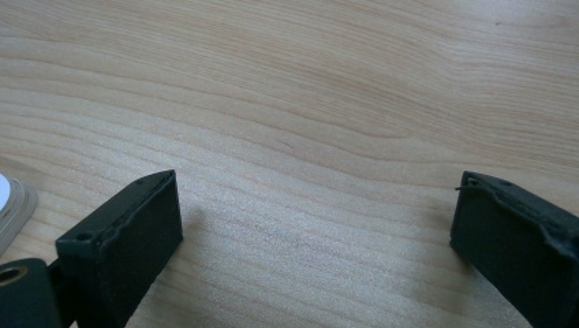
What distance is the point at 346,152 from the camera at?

11.1 cm

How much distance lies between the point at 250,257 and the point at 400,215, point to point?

5.2 cm

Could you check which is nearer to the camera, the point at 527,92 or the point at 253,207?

the point at 253,207

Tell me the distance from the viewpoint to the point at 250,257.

9.4 cm

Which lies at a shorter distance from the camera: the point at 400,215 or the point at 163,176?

the point at 163,176

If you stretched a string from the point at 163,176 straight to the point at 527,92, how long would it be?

14.4 cm

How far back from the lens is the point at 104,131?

11.6 cm

